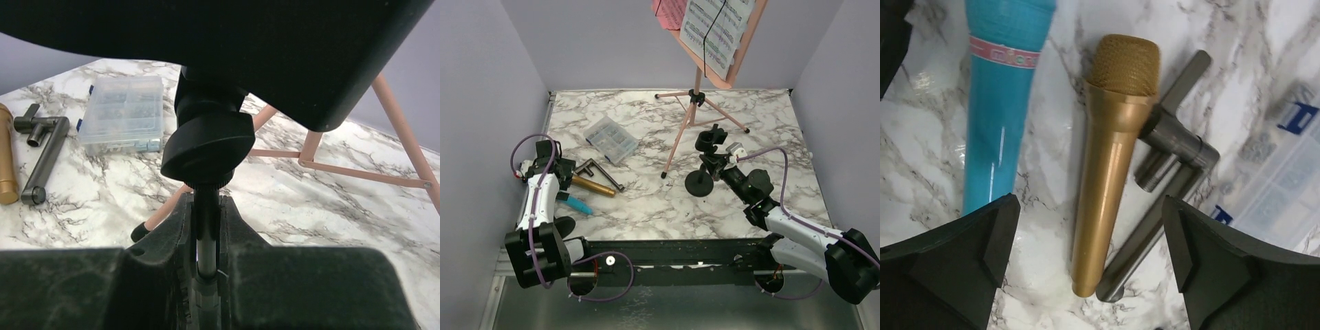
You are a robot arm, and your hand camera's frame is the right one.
So which is further, the gold microphone located at x=1111, y=165 or the spot at x=1210, y=89? Answer in a sentence.
The spot at x=1210, y=89 sits farther back.

Which of the two, the spot at x=884, y=113 or the black bracket located at x=1182, y=147, is further from the camera? Answer in a sentence.
My answer is the black bracket located at x=1182, y=147.

What's the distance from my viewpoint to the spot at x=957, y=77? Answer in a sentence.
It's 0.17 metres away.

Which of these is closer to the viewer: the spot at x=1114, y=113 or the spot at x=1189, y=151? Tell me briefly.
the spot at x=1114, y=113

Can you see whether the spot at x=992, y=144 or the spot at x=1219, y=97 is farther from the camera? Answer in a sentence.
It's the spot at x=1219, y=97.

Judging from the image, how far is the black bracket located at x=1182, y=147 from the gold microphone located at x=1111, y=165? Tell me briefly.
About 0.06 metres.

